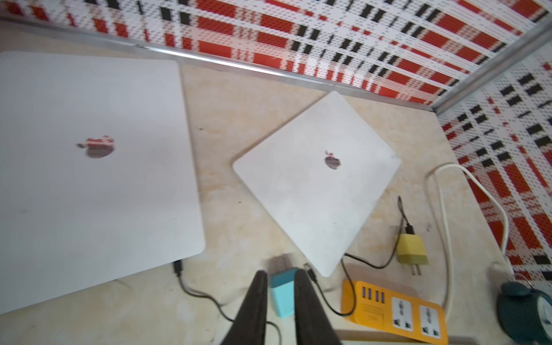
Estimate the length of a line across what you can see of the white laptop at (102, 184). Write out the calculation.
True size ≈ 29.5 cm
Opposite edges: (102, 57), (102, 282)
Apparent size = 282 − 57 = 225 px
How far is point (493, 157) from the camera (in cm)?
49.9
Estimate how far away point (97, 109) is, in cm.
26.3
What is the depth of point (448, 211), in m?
0.422
